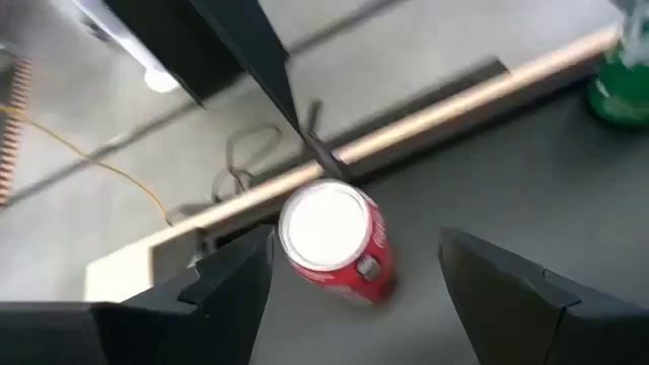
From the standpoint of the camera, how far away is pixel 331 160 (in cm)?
34.2

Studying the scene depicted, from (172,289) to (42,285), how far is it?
2.07m

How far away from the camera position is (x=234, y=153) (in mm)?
1574

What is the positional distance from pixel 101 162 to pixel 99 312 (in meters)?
2.20

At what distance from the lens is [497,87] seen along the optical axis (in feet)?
1.12

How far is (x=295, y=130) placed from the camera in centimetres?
139.7

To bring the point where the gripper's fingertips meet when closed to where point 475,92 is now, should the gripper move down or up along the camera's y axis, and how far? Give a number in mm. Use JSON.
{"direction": "up", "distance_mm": 118}

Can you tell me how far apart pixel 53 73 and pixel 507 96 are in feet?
10.40

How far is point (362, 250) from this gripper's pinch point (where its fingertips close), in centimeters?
9.7

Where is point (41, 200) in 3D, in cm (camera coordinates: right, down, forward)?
(-162.8, 8.0, 184.6)

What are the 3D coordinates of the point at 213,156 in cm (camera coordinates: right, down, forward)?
(-56.0, -14.5, 160.9)

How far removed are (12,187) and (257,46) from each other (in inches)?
74.39

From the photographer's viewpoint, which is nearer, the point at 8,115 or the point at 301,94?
the point at 301,94

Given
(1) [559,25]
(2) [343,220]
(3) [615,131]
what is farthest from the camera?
(1) [559,25]

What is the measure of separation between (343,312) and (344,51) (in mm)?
1575

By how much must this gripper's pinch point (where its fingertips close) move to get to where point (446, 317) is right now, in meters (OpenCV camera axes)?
(0.092, 0.094, 0.171)

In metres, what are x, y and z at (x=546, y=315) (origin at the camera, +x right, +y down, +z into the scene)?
(0.041, 0.024, 0.061)

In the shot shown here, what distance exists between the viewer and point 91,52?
2.42 m

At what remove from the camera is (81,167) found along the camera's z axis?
1871mm

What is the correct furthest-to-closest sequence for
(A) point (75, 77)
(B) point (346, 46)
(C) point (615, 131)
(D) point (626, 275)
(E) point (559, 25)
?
(A) point (75, 77) > (B) point (346, 46) > (E) point (559, 25) > (C) point (615, 131) > (D) point (626, 275)

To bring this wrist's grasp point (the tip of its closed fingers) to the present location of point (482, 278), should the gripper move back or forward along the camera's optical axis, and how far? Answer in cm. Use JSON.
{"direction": "back", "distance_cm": 2.8}

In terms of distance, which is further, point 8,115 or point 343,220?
point 8,115

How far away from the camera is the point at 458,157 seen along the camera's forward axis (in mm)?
342

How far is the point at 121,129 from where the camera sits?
1922 millimetres

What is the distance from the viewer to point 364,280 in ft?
0.76

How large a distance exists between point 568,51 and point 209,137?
159.1 centimetres

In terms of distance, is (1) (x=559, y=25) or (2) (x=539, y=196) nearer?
(2) (x=539, y=196)
